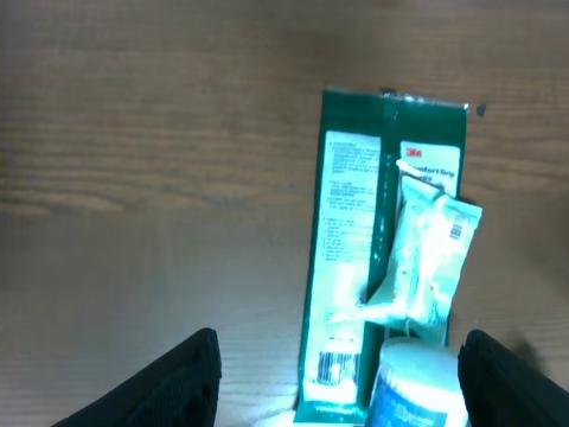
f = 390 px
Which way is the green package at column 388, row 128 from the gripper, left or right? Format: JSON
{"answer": "right"}
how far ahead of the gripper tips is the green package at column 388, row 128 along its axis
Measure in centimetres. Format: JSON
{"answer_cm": 28.8}
